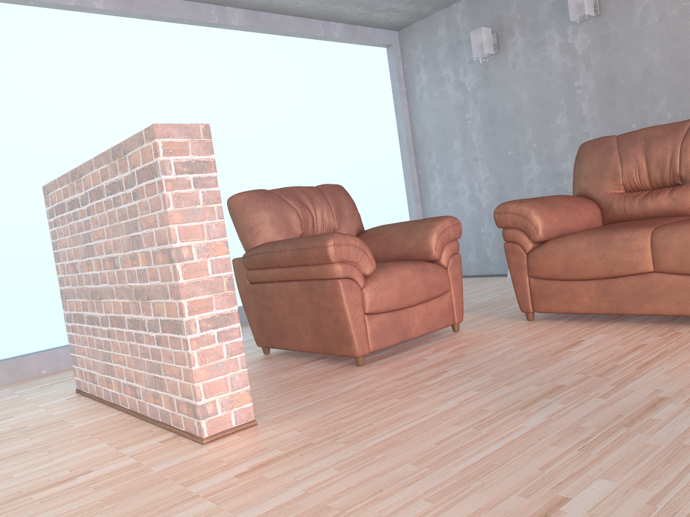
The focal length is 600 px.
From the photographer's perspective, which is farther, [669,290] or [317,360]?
[317,360]

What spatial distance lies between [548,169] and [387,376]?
3059 mm

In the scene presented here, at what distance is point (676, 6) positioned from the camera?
158 inches

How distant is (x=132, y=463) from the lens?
6.18ft

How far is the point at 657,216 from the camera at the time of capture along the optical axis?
318cm

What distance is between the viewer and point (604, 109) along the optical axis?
14.6 feet

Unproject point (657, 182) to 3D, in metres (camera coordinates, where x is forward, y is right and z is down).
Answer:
(3.28, 1.71, -0.42)

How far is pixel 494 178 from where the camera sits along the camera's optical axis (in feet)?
17.3

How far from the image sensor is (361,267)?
2.74 m

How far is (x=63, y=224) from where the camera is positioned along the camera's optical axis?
281 centimetres

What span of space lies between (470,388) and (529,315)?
46.7 inches

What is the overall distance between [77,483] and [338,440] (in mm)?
786

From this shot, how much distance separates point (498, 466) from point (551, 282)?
176 centimetres

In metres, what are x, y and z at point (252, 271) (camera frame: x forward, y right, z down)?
(3.14, -0.49, 0.07)

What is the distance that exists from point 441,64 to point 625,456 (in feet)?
15.4

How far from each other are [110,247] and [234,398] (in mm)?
832

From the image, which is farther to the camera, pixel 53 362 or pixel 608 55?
pixel 608 55

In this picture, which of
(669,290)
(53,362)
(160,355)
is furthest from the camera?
(53,362)

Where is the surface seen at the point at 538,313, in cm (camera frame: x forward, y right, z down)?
(339, 110, 31)

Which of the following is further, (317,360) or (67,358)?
(67,358)

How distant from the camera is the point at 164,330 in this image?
2.08 m

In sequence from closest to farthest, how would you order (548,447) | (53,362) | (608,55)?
(548,447)
(53,362)
(608,55)

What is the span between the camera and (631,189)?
340 cm
